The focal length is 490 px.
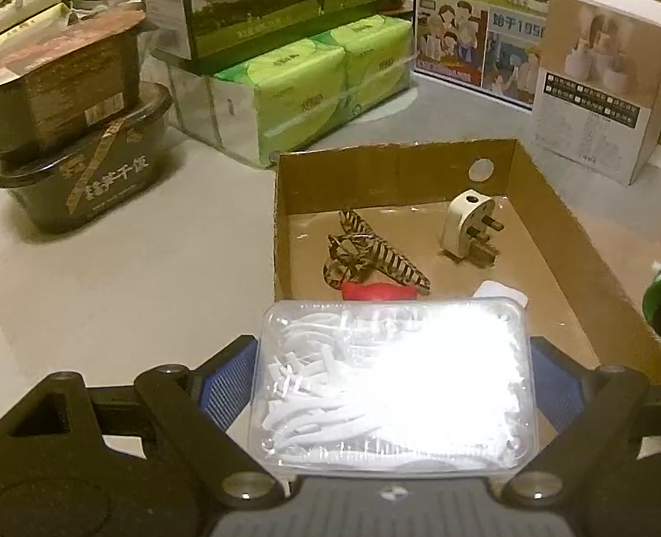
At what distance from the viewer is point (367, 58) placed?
523 mm

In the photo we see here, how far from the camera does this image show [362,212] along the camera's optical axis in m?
0.435

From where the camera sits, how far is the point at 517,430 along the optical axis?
0.117 m

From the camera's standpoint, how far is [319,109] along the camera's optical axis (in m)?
0.501

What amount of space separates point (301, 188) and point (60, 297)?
0.233 meters

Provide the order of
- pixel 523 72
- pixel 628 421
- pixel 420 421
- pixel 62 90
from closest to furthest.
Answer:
pixel 628 421
pixel 420 421
pixel 62 90
pixel 523 72

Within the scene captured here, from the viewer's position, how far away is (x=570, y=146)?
476mm

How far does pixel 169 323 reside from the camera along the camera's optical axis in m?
0.361

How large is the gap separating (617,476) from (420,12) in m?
0.659

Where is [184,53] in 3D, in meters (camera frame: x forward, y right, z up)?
(0.454, -0.154, 0.212)

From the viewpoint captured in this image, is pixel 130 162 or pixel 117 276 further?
pixel 130 162

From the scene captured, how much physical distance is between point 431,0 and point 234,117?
31.7 cm

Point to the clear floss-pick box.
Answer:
(393, 387)

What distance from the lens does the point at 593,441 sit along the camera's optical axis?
0.219 feet

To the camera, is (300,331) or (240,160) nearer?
(300,331)

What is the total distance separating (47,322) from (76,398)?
337mm

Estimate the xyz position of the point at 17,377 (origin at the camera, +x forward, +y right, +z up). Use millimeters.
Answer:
(324, -246, -89)

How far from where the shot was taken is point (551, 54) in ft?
1.423
